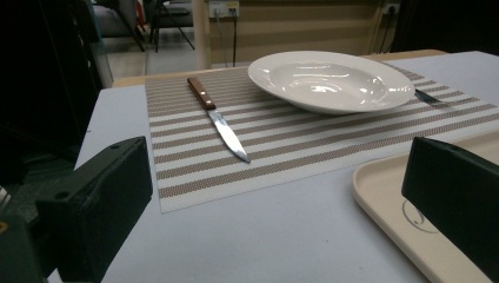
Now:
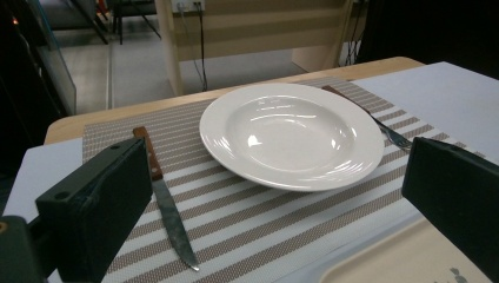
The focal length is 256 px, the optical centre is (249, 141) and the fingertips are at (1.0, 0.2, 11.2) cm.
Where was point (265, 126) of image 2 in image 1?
[304, 80]
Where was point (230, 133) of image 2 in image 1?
[274, 80]
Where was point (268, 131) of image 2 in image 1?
[308, 82]
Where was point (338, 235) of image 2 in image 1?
[372, 152]
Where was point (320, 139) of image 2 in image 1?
[353, 88]
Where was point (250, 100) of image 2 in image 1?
[290, 62]
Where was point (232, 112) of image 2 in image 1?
[275, 68]
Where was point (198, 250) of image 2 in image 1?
[249, 152]
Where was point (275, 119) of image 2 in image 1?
[312, 77]
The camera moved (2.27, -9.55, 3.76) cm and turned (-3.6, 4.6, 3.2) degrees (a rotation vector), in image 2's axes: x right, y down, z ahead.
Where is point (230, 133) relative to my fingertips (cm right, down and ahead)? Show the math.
Same point in image 1: (274, 80)
Lens distortion: small
Corrected for the turn = (274, 80) rotated by (3.6, -4.6, -3.2) degrees = (250, 62)
Disparity in y = 62 − 133 = -71 px
Pixels from centre = 62 − 141 = -79 px
Depth = (focal length × move down − pixels from centre × move ahead) ÷ disparity = (256 × (-9.55) − (-79) × 3.76) ÷ (-71) = (-2444.8 − (-297.04)) ÷ (-71) = -2147.76 ÷ (-71) = 30.3 cm
Right of the camera = (x − centre x) × depth ÷ focal length = (230 − 249) × 30.3 ÷ 256 = -2.2 cm
Down from the camera = (y − centre y) × depth ÷ focal length = (133 − 141) × 30.3 ÷ 256 = -0.9 cm
From the fingertips = (right, down, depth) − fingertips = (-2.2, -0.9, 30.3) − (1.0, 0.2, 11.2) = (-3.2, -1.1, 19.1) cm
Between the fingers? no
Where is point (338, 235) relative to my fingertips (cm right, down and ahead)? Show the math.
Same point in image 1: (372, 152)
Lens distortion: small
Corrected for the turn = (372, 152) rotated by (3.6, -4.6, -3.2) degrees = (348, 130)
Disparity in y = 130 − 235 = -105 px
Pixels from centre = 130 − 141 = -11 px
Depth = (focal length × move down − pixels from centre × move ahead) ÷ disparity = (256 × (-9.55) − (-11) × 3.76) ÷ (-105) = (-2444.8 − (-41.36)) ÷ (-105) = -2403.44 ÷ (-105) = 22.9 cm
Right of the camera = (x − centre x) × depth ÷ focal length = (338 − 249) × 22.9 ÷ 256 = 8.0 cm
Down from the camera = (y − centre y) × depth ÷ focal length = (235 − 141) × 22.9 ÷ 256 = 8.4 cm
From the fingertips = (right, down, depth) − fingertips = (8.0, 8.4, 22.9) − (1.0, 0.2, 11.2) = (7.0, 8.2, 11.7) cm
Between the fingers? no
